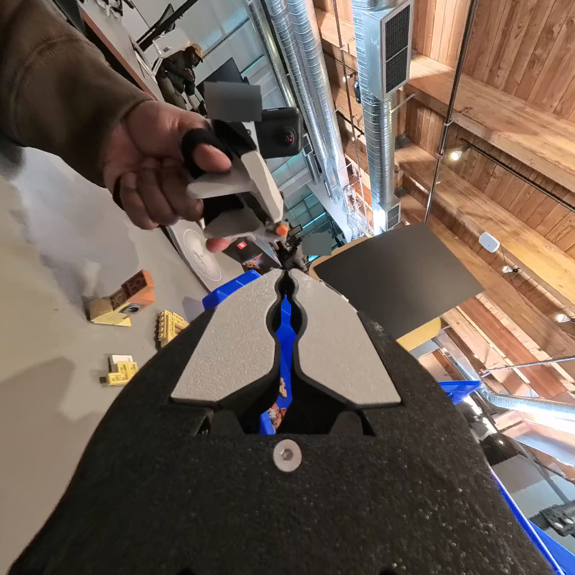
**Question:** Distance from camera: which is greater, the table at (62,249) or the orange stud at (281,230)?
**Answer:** Between the orange stud at (281,230) and the table at (62,249), the one that lies farther from the camera is the table.

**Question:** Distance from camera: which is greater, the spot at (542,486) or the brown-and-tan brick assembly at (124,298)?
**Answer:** Between the brown-and-tan brick assembly at (124,298) and the spot at (542,486), the one that lies farther from the camera is the spot at (542,486).

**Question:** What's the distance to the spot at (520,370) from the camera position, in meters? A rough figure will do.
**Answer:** From where the picture was taken, the spot at (520,370) is about 4.36 m away.

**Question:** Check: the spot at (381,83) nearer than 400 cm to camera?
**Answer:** Yes.

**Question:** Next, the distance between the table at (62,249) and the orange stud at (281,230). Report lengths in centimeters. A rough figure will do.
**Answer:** The estimated distance from the orange stud at (281,230) to the table at (62,249) is 19 cm.

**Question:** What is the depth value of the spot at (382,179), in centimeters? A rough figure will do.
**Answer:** The range from the camera to the spot at (382,179) is 390 cm.

